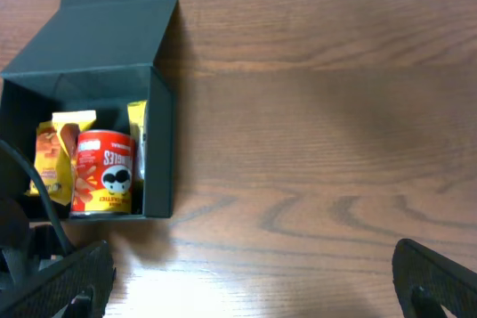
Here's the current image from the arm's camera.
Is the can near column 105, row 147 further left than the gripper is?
Yes.
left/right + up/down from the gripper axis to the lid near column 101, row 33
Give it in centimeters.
Left by 20.2 centimeters; up by 6.1 centimeters.
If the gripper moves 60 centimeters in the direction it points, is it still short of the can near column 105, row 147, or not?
No.
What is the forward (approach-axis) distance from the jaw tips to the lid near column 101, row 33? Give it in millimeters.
Approx. 351 millimeters.
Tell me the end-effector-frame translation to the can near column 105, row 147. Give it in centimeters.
Left by 17.4 centimeters; down by 6.3 centimeters; forward by 24.7 centimeters.
